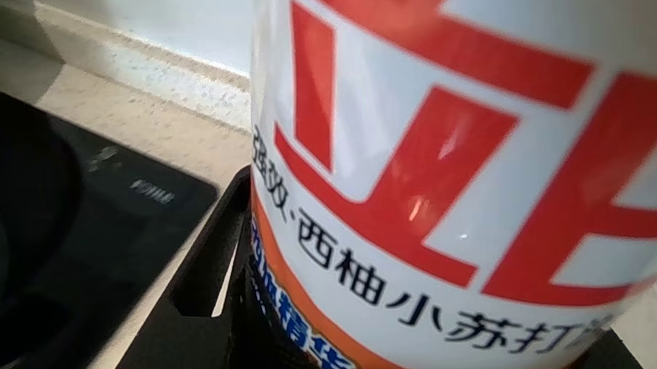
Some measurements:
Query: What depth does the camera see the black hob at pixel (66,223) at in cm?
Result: 29.4 cm.
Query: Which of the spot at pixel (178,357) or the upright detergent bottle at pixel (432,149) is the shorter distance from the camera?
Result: The upright detergent bottle at pixel (432,149).
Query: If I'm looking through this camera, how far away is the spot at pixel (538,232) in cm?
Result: 4.8 cm.
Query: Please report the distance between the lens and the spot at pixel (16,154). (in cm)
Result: 32.6 cm.
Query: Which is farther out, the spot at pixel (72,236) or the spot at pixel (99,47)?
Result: The spot at pixel (99,47).
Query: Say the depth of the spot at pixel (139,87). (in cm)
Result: 36.8 cm.
